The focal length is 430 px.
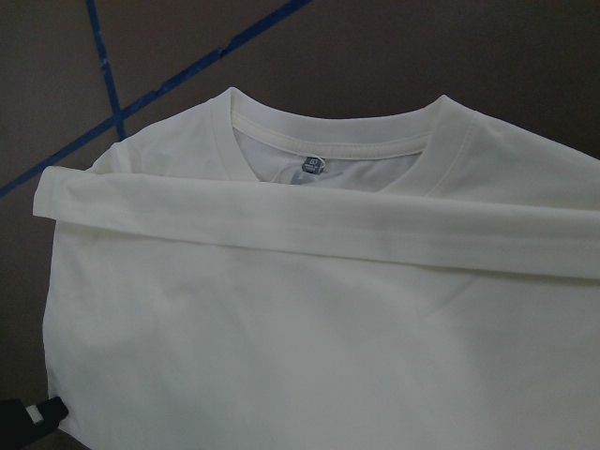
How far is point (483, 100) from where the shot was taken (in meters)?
0.269

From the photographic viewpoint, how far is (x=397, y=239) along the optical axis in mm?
238

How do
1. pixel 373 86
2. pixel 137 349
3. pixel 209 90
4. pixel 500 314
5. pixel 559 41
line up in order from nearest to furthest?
pixel 500 314
pixel 559 41
pixel 373 86
pixel 137 349
pixel 209 90

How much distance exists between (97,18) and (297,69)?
0.241 meters

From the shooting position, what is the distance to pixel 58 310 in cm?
36.7

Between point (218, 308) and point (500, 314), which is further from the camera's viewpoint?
point (218, 308)

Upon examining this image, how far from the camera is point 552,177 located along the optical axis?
20.6 cm

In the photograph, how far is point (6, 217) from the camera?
483 mm

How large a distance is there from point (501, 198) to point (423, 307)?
0.071 meters

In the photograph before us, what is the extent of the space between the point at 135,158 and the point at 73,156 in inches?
6.02

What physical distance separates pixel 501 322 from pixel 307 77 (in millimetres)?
212

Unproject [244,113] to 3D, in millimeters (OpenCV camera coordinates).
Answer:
(-37, -71, 279)

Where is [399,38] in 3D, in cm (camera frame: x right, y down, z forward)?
(6.7, -12.5, 29.3)

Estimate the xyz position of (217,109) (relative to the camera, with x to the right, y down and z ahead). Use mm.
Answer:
(-55, -76, 287)

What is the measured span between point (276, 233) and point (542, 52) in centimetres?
19.1

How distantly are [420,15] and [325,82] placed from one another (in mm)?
76

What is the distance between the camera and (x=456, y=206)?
22.0cm

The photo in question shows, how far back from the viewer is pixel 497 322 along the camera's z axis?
22.2cm

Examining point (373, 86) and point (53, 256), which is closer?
point (373, 86)

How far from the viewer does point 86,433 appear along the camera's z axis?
0.361 metres

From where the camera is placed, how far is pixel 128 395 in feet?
1.100

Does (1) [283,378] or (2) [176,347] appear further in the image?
(2) [176,347]

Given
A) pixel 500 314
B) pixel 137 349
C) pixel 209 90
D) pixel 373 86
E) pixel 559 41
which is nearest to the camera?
pixel 500 314
